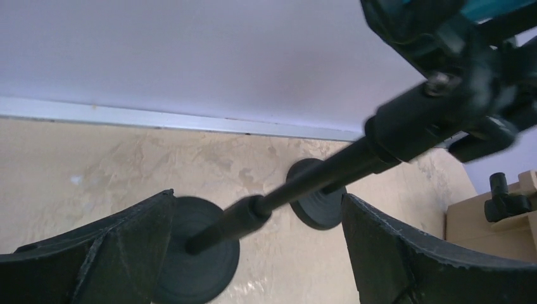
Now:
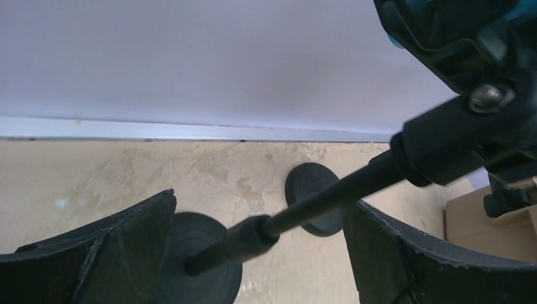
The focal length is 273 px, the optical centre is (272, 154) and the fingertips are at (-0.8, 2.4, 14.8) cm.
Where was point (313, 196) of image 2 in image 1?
[301, 175]
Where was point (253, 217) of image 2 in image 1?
[247, 197]
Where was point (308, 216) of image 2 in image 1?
[296, 193]
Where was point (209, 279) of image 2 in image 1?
[208, 259]
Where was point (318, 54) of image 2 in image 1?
[322, 52]
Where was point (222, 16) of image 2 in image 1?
[230, 14]
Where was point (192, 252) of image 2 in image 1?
[192, 233]
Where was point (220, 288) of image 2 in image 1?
[218, 267]
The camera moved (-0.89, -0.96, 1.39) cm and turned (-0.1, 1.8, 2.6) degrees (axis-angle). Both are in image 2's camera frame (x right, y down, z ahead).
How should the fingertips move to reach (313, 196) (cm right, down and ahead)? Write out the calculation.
In image 1: (301, 175)
Lens distortion: small
Without the rotation = (301, 175) rotated by (0.1, -1.8, -2.6) degrees = (293, 173)
Shift in y = 173 - 196 = -23 px
Pixels from centre = 173 - 154 = 19 px
Depth = (focal length * move down - pixels from centre * move ahead) / shift = (273 * (-0.96) - 19 * 1.39) / (-23) = (-262.08 - 26.41) / (-23) = -288.49 / (-23) = 12.5 cm
Right of the camera = (x - centre x) * depth / focal length = (313 - 272) * 12.5 / 273 = 1.9 cm
Down from the camera = (y - centre y) * depth / focal length = (196 - 154) * 12.5 / 273 = 1.9 cm
Offset = (right, down, depth) - fingertips = (1.9, 1.9, 12.5) - (-0.8, 2.4, 14.8) = (2.7, -0.5, -2.3) cm
Between the fingers? no
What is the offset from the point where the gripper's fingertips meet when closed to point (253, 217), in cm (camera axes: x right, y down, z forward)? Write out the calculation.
In image 1: (247, 197)
Lens distortion: small
Without the rotation = (247, 197) rotated by (0.1, -1.8, -2.6) degrees = (240, 198)
Shift in y = 198 - 217 = -19 px
Pixels from centre = 198 - 154 = 44 px
Depth = (focal length * move down - pixels from centre * move ahead) / shift = (273 * (-0.96) - 44 * 1.39) / (-19) = (-262.08 - 61.16) / (-19) = -323.24 / (-19) = 17.0 cm
Right of the camera = (x - centre x) * depth / focal length = (253 - 272) * 17.0 / 273 = -1.2 cm
Down from the camera = (y - centre y) * depth / focal length = (217 - 154) * 17.0 / 273 = 3.9 cm
Offset = (right, down, depth) - fingertips = (-1.2, 3.9, 17.0) - (-0.8, 2.4, 14.8) = (-0.4, 1.5, 2.2) cm
Between the fingers? no
